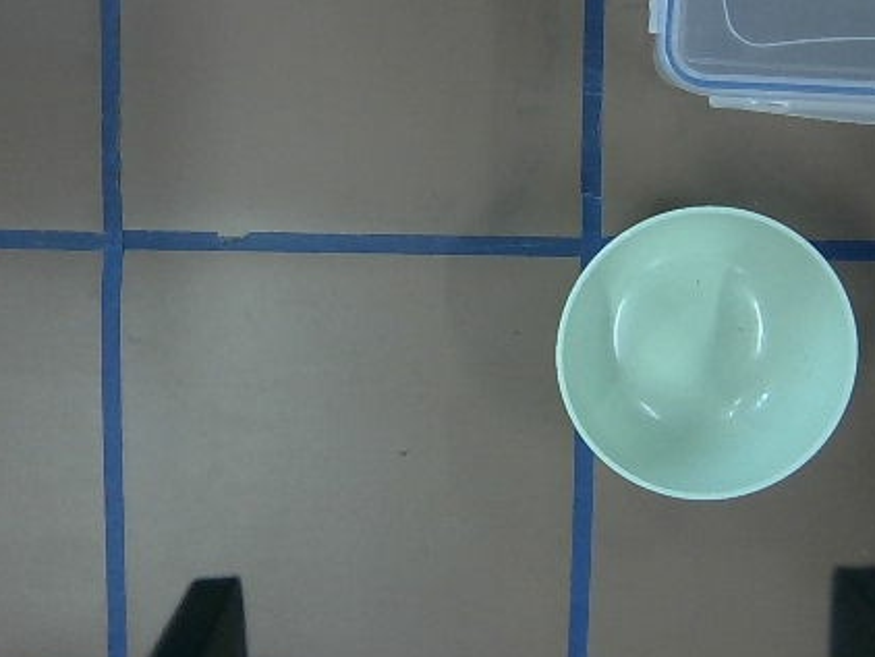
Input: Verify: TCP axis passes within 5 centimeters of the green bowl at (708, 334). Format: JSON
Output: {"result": false}
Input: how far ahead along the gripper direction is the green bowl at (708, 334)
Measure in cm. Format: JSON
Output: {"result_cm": 31.8}
